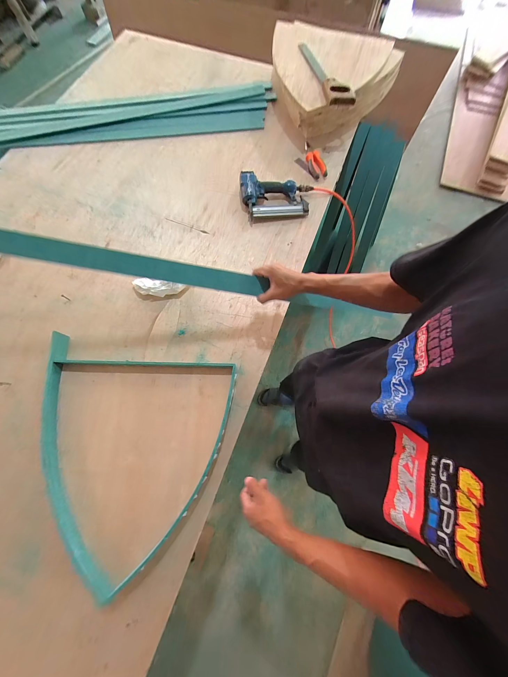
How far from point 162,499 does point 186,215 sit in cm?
85.5

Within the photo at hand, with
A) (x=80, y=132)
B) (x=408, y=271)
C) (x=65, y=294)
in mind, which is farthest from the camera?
(x=80, y=132)

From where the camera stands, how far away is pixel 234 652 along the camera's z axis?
1.102 meters

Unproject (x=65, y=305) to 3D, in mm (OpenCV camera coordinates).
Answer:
(-574, -101, 714)

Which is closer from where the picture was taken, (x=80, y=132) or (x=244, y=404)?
(x=244, y=404)

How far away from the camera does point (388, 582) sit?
0.321 metres

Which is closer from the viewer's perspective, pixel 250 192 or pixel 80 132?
pixel 250 192

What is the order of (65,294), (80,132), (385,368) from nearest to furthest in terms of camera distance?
(385,368), (65,294), (80,132)

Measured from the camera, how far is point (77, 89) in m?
1.074

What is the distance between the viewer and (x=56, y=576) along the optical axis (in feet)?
1.660

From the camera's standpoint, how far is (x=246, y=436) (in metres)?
1.357

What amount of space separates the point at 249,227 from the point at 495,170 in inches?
77.23

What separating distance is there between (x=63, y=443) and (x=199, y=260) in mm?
617

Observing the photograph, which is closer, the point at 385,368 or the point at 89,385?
the point at 385,368

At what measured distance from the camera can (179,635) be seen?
105.1 cm

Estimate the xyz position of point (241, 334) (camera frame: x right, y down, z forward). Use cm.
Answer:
(-3.6, -1.2, 69.0)

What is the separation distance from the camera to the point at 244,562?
123.5cm

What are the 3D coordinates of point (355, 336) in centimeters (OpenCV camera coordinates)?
(66.8, -1.3, 153.7)

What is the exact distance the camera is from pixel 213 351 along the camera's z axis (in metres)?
0.673

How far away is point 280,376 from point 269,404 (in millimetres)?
183

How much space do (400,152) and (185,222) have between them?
992 millimetres

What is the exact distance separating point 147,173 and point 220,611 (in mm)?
1971

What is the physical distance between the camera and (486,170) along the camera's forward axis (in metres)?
1.561
